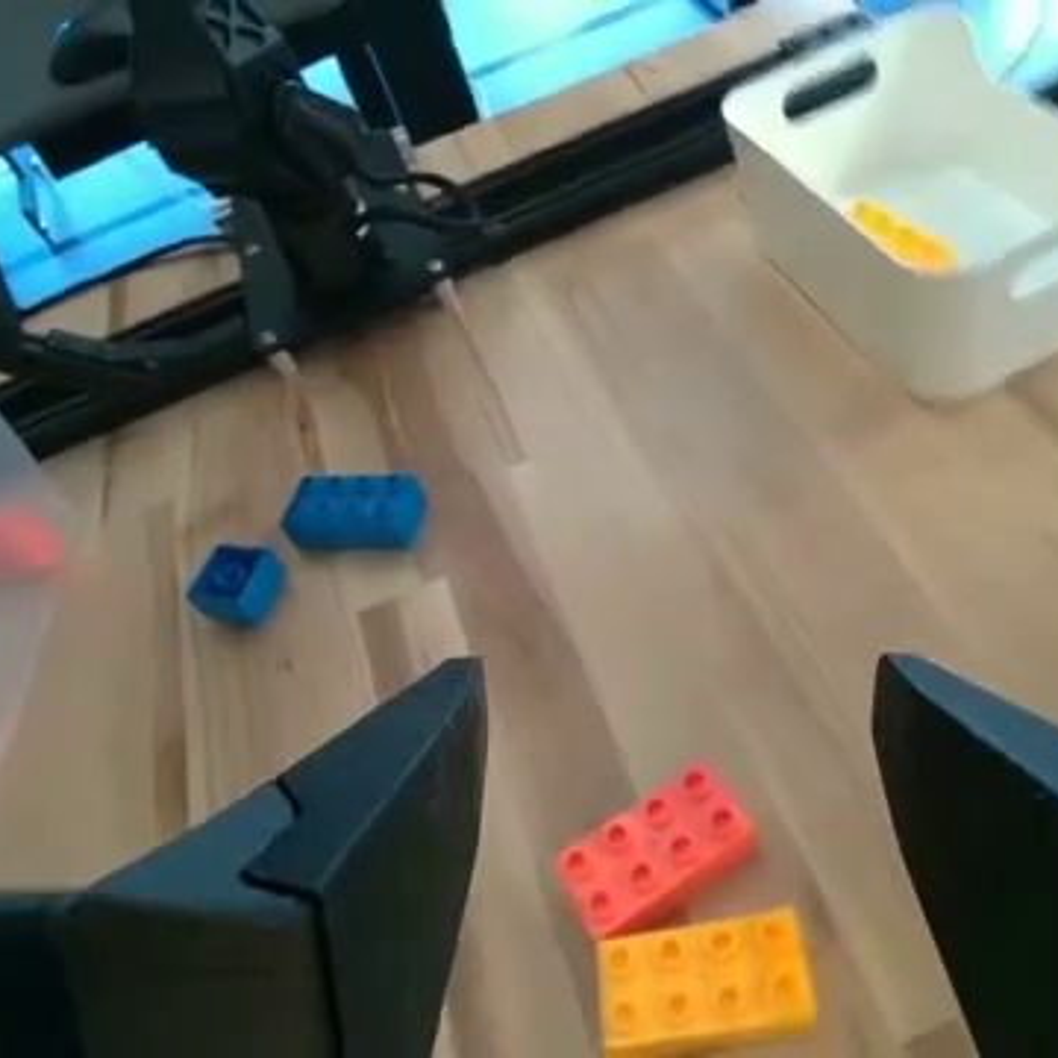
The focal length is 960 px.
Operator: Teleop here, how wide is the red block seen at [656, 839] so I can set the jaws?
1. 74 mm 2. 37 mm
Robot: 2.
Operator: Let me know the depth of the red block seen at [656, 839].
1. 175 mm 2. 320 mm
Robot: 2.
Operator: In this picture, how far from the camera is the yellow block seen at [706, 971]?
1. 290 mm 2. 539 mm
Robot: 1.
